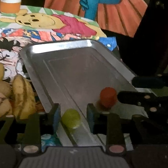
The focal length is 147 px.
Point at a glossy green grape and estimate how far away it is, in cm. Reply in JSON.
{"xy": [71, 118], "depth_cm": 17.5}
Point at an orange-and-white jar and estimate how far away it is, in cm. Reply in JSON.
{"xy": [11, 0], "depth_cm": 42.3}
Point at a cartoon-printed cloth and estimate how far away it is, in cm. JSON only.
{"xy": [36, 33], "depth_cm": 35.7}
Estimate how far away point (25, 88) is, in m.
0.180
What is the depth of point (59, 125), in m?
0.168
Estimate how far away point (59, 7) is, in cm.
75.2
